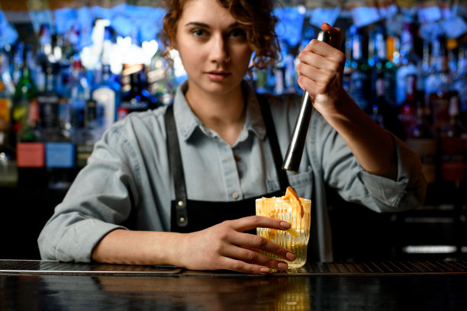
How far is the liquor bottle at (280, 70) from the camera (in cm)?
239.6
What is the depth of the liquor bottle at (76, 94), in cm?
243.4
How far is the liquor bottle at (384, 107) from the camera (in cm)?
229.3
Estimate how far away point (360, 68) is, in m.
2.332
